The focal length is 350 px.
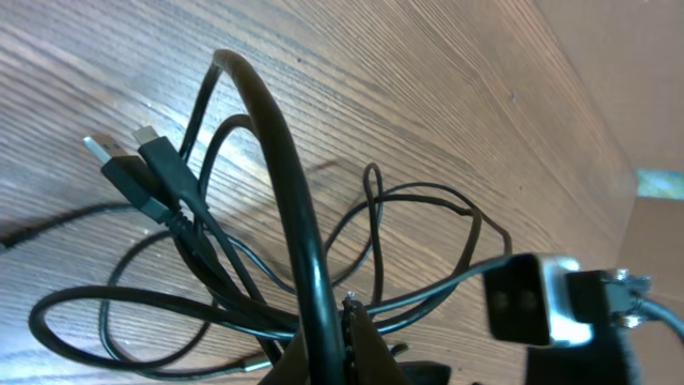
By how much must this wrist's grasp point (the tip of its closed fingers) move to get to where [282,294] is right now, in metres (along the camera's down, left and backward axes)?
(0.057, 0.053, -0.214)

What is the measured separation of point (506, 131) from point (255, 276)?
37.8 centimetres

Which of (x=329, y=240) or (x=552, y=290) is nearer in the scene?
(x=552, y=290)

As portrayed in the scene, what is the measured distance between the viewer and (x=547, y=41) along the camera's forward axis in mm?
504

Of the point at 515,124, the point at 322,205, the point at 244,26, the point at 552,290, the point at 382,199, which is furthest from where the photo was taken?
the point at 515,124

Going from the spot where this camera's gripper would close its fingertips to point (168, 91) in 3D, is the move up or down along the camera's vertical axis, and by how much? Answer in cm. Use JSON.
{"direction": "up", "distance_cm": 10.4}

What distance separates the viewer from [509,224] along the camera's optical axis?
50.5 cm

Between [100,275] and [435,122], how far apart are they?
340 millimetres

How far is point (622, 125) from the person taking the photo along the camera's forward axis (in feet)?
2.11

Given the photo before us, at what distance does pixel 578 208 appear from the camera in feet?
2.07

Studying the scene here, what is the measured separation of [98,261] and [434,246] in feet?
1.09

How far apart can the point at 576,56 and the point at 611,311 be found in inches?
20.84

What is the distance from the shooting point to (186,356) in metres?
0.27

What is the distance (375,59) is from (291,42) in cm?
9.0

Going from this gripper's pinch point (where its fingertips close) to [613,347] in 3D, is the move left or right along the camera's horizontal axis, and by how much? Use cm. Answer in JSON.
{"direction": "right", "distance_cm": 11.6}

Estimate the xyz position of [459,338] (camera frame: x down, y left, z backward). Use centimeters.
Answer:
(19.7, -15.7, -46.8)

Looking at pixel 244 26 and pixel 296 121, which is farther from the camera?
pixel 296 121

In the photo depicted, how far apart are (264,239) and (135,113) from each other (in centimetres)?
13.3

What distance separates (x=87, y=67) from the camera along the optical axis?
21.3 centimetres

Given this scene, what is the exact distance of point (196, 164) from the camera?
0.25 meters

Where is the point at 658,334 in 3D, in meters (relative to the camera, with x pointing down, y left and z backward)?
(0.278, -0.622, -0.679)

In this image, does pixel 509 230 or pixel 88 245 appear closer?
pixel 88 245

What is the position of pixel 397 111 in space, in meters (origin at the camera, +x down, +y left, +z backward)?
(-0.084, -0.056, -0.359)

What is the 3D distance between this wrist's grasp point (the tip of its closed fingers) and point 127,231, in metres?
0.20

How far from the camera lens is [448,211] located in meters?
0.42

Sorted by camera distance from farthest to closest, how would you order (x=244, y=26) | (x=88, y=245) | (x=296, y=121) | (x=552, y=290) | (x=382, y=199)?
1. (x=382, y=199)
2. (x=296, y=121)
3. (x=244, y=26)
4. (x=88, y=245)
5. (x=552, y=290)

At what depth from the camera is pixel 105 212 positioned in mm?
227
